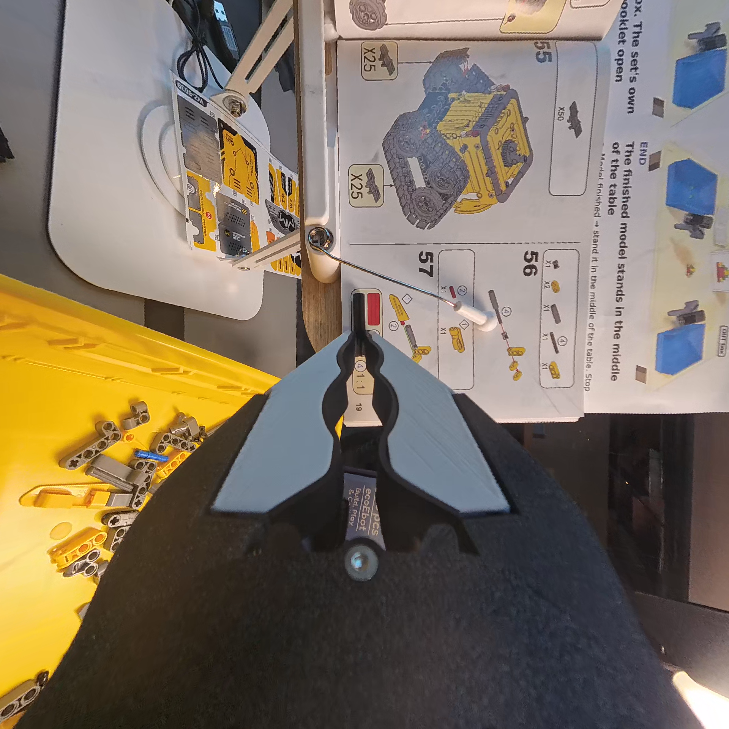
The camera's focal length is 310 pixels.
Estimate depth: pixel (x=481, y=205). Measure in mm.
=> 150 millimetres
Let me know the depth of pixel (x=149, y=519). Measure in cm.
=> 6.1 centimetres
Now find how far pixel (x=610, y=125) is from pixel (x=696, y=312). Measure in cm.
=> 10.5 centimetres
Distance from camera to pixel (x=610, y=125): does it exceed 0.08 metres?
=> yes
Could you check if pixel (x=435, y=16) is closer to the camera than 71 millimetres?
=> no
